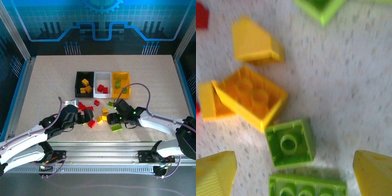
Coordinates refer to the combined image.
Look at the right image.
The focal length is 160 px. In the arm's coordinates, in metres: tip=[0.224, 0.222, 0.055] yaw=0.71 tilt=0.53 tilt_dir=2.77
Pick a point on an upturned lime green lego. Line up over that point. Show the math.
Upturned lime green lego: pixel (289, 143)
Spot straight below the gripper: (304, 145)
Error right in the picture ≈ -0.011 m
Error up in the picture ≈ 0.001 m
Picture right, in the arm's axes = (cos(yaw), sin(yaw)) = (cos(0.71), sin(0.71)) = (0.758, 0.652)
Picture up, in the arm's axes = (-sin(yaw), cos(yaw)) = (-0.652, 0.758)
Move = error right × picture right + error up × picture up = -0.011 × (0.758, 0.652) + 0.001 × (-0.652, 0.758) = (-0.009, -0.006) m
Target = tip + move = (0.224, 0.222) + (-0.009, -0.006) = (0.215, 0.216) m
Distance to move = √((-0.009)² + (-0.006)²) = 0.011 m
Already lined up (within 0.02 m)? 0.011 < 0.02, so yes
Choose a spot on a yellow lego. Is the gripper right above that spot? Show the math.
Yellow lego: pixel (250, 98)
Spot straight below the gripper: (304, 145)
Error right in the picture ≈ -0.039 m
Error up in the picture ≈ 0.036 m
Picture right, in the arm's axes = (cos(yaw), sin(yaw)) = (cos(0.71), sin(0.71)) = (0.758, 0.652)
Picture up, in the arm's axes = (-sin(yaw), cos(yaw)) = (-0.652, 0.758)
Move = error right × picture right + error up × picture up = -0.039 × (0.758, 0.652) + 0.036 × (-0.652, 0.758) = (-0.053, 0.002) m
Target = tip + move = (0.224, 0.222) + (-0.053, 0.002) = (0.171, 0.224) m
Distance to move = √((-0.053)² + 0.002²) = 0.053 m
Lined up (within 0.02 m)? 0.053 ≥ 0.02, so no
